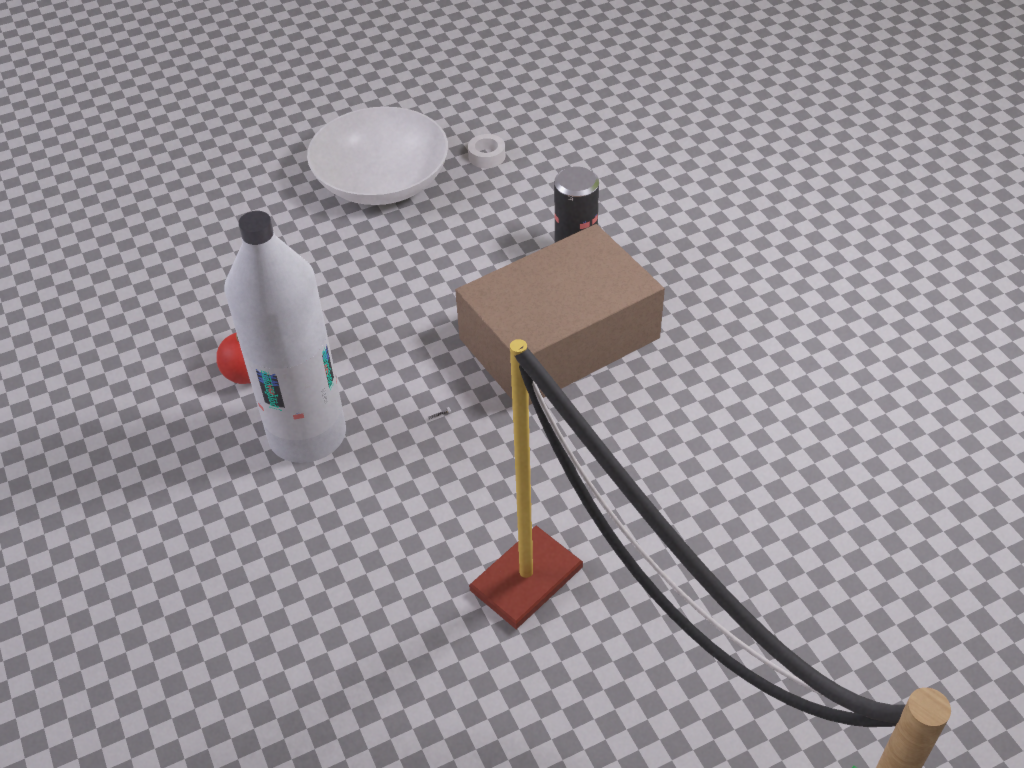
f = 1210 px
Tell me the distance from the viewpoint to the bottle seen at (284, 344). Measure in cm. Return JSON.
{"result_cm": 118}

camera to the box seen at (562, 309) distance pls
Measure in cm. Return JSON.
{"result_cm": 135}

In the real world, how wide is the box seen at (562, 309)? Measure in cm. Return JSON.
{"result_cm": 16}

